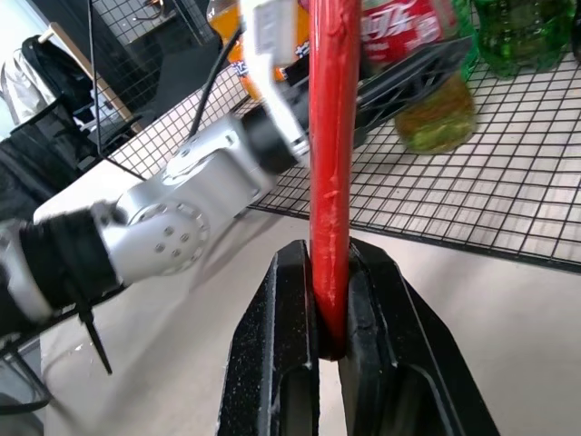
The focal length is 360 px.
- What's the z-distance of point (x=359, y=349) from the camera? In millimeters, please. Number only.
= 61
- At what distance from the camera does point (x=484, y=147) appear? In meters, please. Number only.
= 0.230
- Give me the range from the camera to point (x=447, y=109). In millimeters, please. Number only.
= 229
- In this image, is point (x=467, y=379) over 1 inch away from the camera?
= yes
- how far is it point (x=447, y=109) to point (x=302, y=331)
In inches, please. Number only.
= 8.4
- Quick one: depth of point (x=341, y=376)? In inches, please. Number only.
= 2.9
